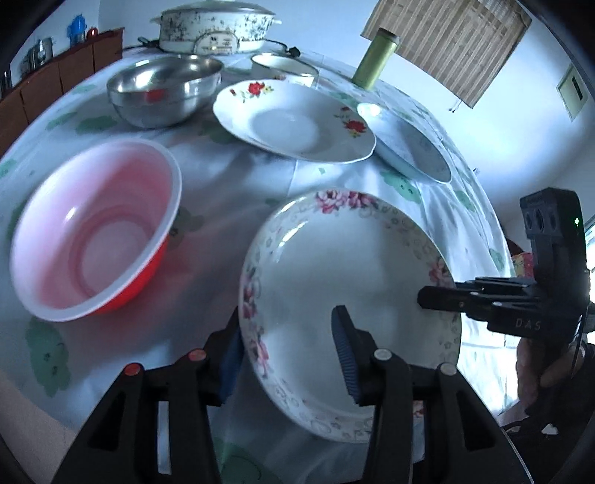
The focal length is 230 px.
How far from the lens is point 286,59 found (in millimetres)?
276

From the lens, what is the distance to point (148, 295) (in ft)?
0.379

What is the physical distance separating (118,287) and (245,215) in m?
0.105

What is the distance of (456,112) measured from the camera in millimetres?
1337

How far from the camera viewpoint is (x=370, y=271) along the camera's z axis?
0.169m

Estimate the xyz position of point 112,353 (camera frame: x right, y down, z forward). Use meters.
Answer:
(-0.104, 0.057, 0.092)

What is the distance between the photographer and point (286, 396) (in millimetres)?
103

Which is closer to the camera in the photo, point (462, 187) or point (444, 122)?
point (462, 187)

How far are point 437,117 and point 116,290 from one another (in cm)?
232.3

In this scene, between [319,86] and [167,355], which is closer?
[167,355]

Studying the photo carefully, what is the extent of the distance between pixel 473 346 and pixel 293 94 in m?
0.374

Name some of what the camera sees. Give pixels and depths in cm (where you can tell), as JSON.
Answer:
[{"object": "brown sideboard", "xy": [55, 89]}, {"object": "red-flowered plate", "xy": [293, 123], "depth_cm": 23.5}, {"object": "red bowl", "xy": [93, 231]}, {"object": "lidded speckled pot", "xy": [215, 26]}, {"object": "pink-flowered plate", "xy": [345, 260], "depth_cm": 16.5}]

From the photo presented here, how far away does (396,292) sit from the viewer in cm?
16.8

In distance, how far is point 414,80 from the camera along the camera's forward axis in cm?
123.8

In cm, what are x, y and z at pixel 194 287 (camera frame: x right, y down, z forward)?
(-5.8, 1.9, 12.7)

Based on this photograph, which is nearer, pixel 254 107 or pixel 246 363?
pixel 246 363

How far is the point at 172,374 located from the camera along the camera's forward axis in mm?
62

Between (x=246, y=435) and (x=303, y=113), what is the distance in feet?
1.062
